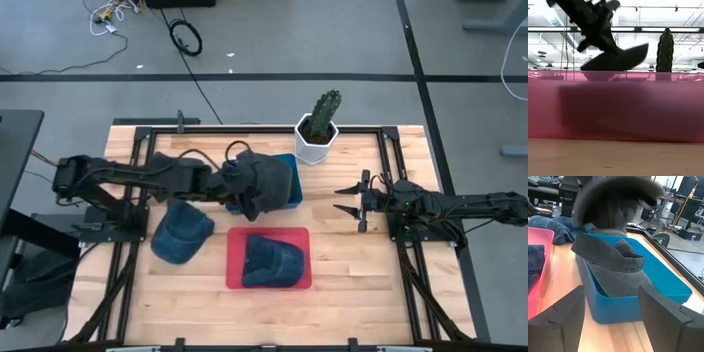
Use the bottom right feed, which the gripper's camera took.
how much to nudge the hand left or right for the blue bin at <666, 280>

136 millimeters right

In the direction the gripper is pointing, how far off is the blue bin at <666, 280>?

215 millimeters

